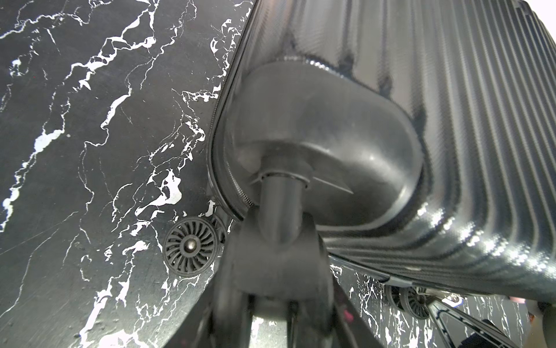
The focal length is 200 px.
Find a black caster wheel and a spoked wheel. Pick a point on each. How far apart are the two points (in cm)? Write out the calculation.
Black caster wheel: at (412, 300), depth: about 29.1 cm
Spoked wheel: at (192, 242), depth: about 22.3 cm
Difference in the image plane: about 31.9 cm
Depth difference = 29.1 - 22.3 = 6.8 cm
Straight-line distance = sqrt(difference in the image plane^2 + depth difference^2) = sqrt(31.9^2 + 6.8^2) = 32.6 cm
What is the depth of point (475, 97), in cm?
8.0
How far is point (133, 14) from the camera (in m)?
0.259
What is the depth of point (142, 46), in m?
0.254
